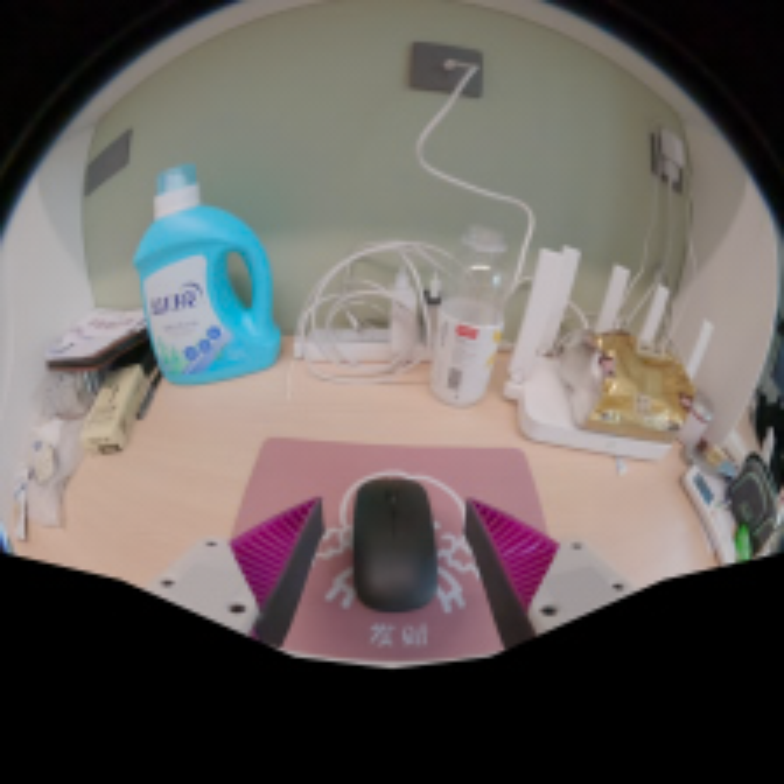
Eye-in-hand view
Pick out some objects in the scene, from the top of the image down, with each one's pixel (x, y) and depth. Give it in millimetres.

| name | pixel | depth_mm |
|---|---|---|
| clear plastic bottle | [470, 316] | 269 |
| blue detergent bottle | [197, 330] | 302 |
| white power strip | [372, 344] | 385 |
| white wifi router | [544, 404] | 296 |
| black computer mouse | [393, 537] | 186 |
| pink mouse pad | [330, 624] | 159 |

